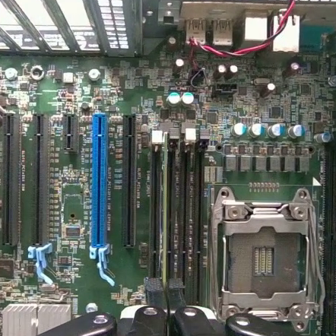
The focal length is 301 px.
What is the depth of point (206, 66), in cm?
21.2
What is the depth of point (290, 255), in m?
0.21
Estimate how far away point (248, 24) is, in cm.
18.5
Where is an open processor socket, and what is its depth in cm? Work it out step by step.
Pixel: (264, 256)
Opposite edges: (210, 258), (318, 260)
Span in the image = sqrt((318 - 210)^2 + (260 - 258)^2) = 108 px
True span ≈ 7.9 cm
Distance from the camera = focal length * true span / span in the image = 301 * 7.9 / 108 = 22.0 cm
